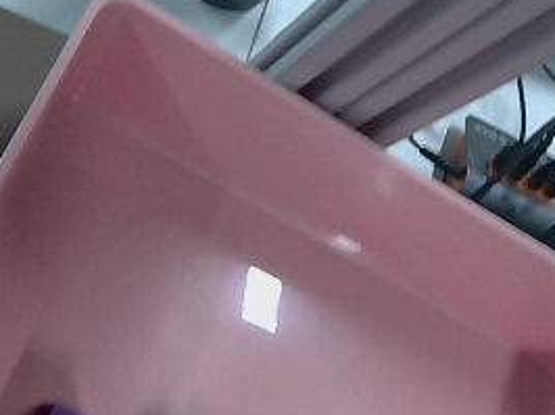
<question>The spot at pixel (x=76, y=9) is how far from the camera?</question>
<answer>0.601 m</answer>
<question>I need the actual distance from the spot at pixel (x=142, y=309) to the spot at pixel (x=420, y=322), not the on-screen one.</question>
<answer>0.147 m</answer>
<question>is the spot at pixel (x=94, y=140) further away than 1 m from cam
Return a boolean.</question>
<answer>false</answer>
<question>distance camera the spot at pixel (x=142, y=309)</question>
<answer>0.450 m</answer>
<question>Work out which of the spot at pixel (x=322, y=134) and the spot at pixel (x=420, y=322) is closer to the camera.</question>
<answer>the spot at pixel (x=322, y=134)</answer>
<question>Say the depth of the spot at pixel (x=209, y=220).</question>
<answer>0.470 m</answer>
